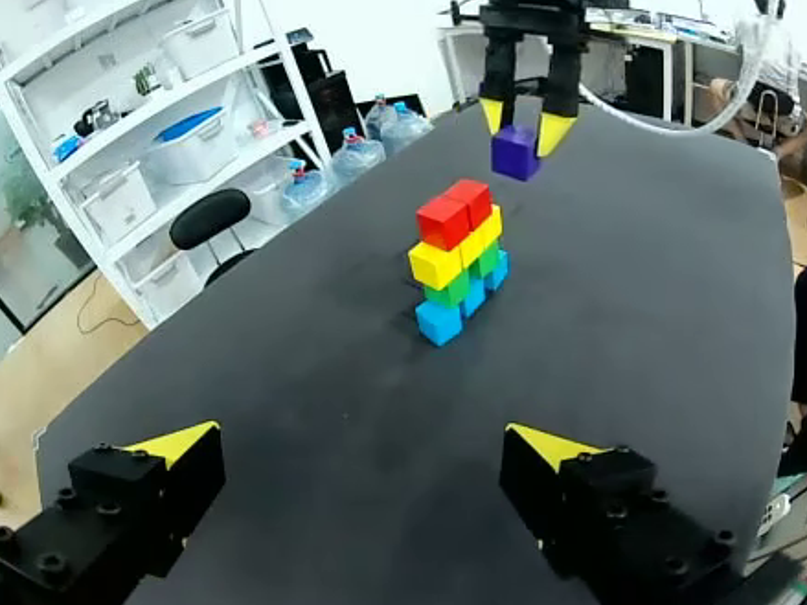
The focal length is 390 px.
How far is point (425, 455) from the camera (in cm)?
27.7
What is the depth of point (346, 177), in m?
1.75
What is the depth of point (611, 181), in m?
0.46
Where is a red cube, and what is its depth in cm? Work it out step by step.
Pixel: (442, 219)
Opposite edges: (424, 240), (462, 203)
Size in pixels = sqrt((462 - 424)^2 + (240 - 203)^2) = 53 px
True size: about 4.3 cm
Depth = focal length * true size / size in pixels = 390 * 4.3 / 53 = 31.6 cm
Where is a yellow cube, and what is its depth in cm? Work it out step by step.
Pixel: (434, 265)
Opposite edges: (410, 266), (462, 266)
Size in pixels = 462 - 410 = 52 px
True size: about 4.3 cm
Depth = focal length * true size / size in pixels = 390 * 4.3 / 52 = 32.2 cm
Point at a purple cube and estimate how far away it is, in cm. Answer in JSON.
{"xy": [515, 146], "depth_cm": 24.8}
